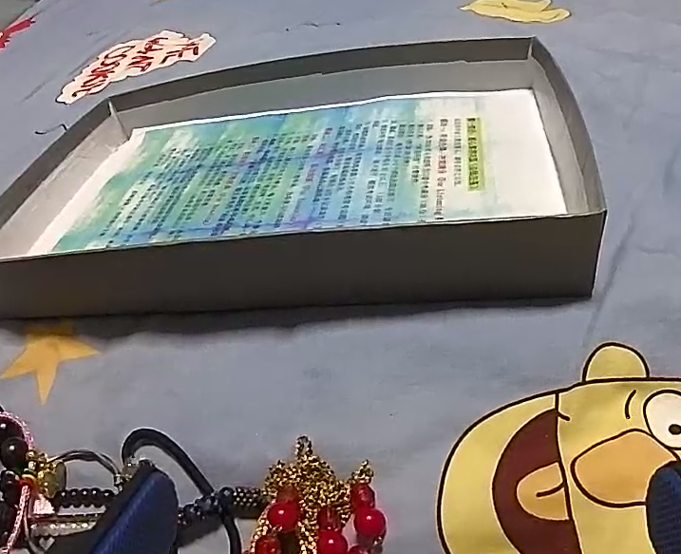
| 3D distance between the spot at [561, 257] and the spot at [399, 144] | 0.142 m |
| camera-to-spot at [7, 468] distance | 0.199 m |
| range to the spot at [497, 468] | 0.164 m |
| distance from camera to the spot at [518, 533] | 0.150 m |
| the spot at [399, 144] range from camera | 0.303 m |
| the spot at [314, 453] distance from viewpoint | 0.183 m |
